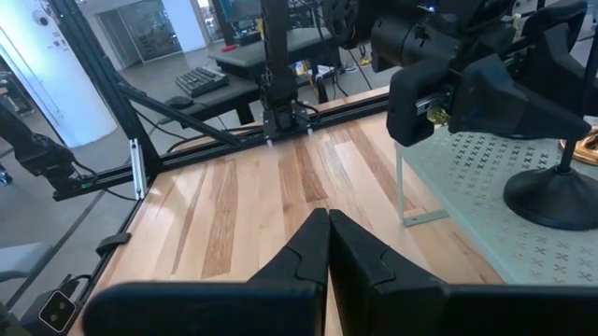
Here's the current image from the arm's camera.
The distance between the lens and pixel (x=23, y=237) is 81.5 inches.
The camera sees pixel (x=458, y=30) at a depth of 8.6 inches.
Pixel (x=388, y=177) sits 20.9 inches from the camera.
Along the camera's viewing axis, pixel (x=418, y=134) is 8.8 inches out.
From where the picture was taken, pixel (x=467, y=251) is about 14.5 inches away.
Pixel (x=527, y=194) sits 9.1 inches from the camera.
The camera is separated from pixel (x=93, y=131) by 140.1 inches.
